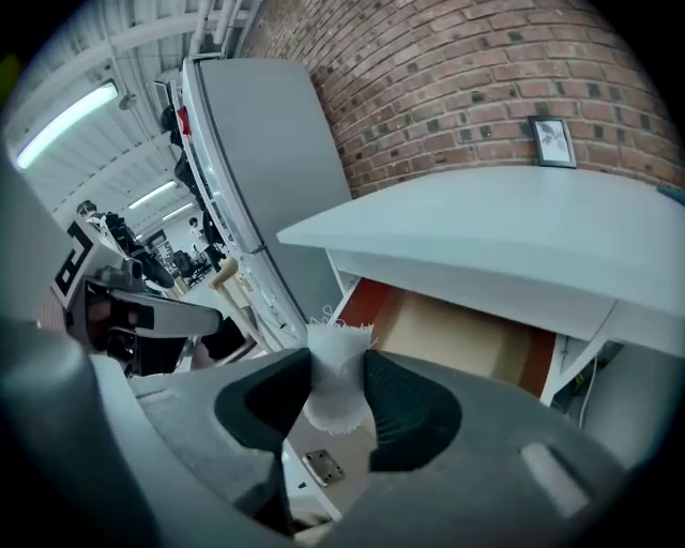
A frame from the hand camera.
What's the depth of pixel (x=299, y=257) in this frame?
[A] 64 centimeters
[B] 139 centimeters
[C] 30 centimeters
A

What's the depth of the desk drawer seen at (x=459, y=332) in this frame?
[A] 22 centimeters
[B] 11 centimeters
A

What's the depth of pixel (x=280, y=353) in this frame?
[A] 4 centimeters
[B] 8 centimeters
B

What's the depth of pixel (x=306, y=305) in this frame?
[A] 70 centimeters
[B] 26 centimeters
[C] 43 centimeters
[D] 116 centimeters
A

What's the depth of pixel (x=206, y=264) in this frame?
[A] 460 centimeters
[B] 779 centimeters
A

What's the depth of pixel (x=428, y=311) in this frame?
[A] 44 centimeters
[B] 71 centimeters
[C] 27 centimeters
C

